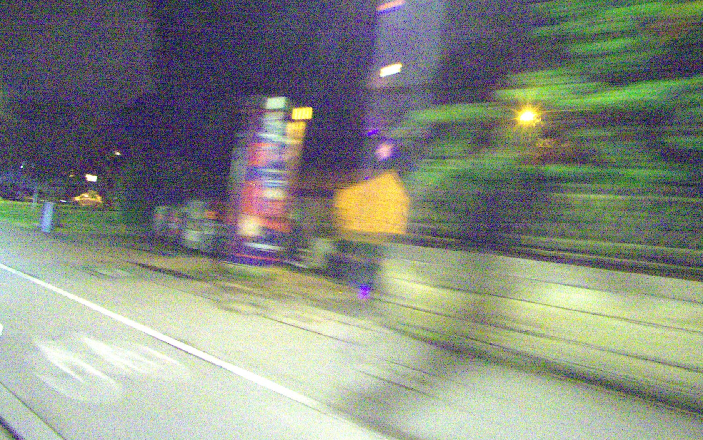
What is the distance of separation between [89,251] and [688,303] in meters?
12.8

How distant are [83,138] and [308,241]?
44949mm

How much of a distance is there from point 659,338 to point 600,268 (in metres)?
0.92

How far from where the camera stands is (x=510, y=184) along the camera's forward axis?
535 centimetres

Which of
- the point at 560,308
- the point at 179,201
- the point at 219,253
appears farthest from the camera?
the point at 179,201

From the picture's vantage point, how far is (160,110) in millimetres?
24581

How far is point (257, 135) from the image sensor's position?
898 cm

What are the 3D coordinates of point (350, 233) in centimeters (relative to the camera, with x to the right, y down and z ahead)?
(-5, 48, 1402)

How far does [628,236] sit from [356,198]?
10682 millimetres

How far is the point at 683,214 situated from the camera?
14.8 feet

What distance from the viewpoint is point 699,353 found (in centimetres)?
397

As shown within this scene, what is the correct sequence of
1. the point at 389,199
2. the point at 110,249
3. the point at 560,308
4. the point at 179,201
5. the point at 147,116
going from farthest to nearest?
the point at 147,116 > the point at 179,201 > the point at 110,249 > the point at 560,308 > the point at 389,199

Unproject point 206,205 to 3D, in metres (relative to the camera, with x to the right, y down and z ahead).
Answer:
(-4.96, -0.48, 13.12)

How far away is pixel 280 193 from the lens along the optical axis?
9197mm

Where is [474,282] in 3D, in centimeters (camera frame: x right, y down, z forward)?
(173, 84, 526)

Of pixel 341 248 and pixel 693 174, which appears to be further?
pixel 341 248

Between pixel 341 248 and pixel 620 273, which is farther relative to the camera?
pixel 341 248

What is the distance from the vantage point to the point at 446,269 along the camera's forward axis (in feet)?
18.0

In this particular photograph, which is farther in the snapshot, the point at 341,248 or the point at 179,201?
the point at 179,201

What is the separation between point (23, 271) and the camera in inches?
268

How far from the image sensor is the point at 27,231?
43.5 feet

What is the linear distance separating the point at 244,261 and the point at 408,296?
4.55 meters

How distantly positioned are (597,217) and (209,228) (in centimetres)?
1155
